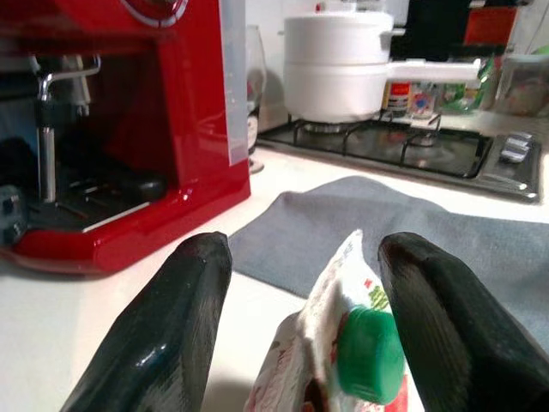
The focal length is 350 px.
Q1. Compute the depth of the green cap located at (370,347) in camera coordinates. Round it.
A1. 10 centimeters

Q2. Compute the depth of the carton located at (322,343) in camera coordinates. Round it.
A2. 10 centimeters

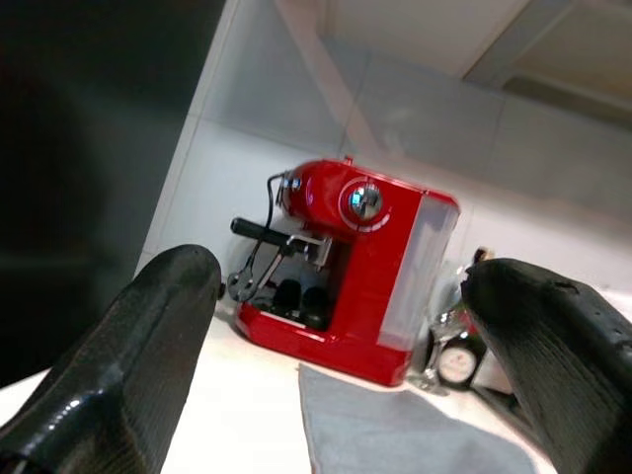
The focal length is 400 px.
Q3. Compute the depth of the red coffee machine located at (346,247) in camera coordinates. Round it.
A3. 58 centimeters

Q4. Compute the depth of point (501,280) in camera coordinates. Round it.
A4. 9 centimeters

